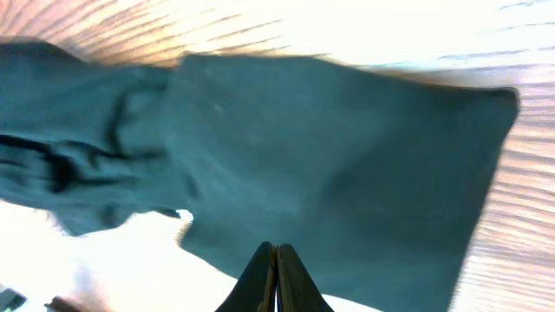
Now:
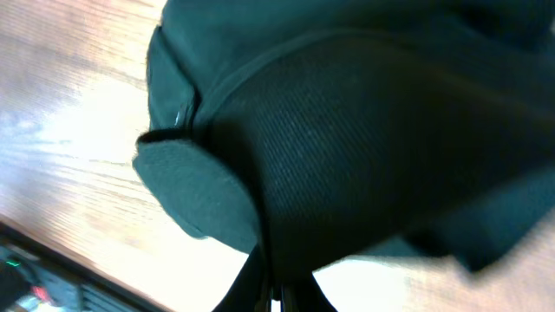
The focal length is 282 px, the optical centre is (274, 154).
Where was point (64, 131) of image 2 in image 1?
hidden
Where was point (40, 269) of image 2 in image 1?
out of view
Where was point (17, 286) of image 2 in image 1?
out of view
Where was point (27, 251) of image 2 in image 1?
out of view
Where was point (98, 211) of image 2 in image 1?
[135, 290]
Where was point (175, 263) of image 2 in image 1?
out of view
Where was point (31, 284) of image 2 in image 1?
out of view
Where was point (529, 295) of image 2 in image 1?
out of view
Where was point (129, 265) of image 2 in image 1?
out of view
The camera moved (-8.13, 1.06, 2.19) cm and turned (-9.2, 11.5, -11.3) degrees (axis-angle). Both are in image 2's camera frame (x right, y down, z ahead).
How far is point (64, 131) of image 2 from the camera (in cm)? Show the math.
Match in image 1: hidden, so can't triangulate
Depth by eye ≈ 29.8 cm
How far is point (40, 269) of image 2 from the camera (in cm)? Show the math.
Match in image 1: out of view, so can't triangulate
Depth by eye ≈ 38.6 cm
